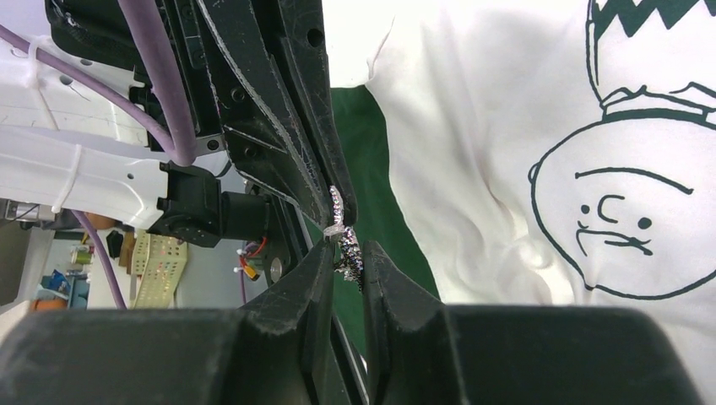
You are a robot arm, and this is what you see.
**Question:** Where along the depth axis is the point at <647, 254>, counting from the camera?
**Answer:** Approx. 16.5 centimetres

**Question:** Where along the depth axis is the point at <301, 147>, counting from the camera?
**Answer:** Approx. 14.3 centimetres

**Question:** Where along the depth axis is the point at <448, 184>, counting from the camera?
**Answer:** Approx. 26.0 centimetres

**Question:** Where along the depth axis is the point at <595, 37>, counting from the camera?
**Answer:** Approx. 19.7 centimetres

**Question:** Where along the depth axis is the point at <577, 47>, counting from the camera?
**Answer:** Approx. 20.4 centimetres

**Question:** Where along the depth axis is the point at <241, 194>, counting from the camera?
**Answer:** Approx. 48.5 centimetres

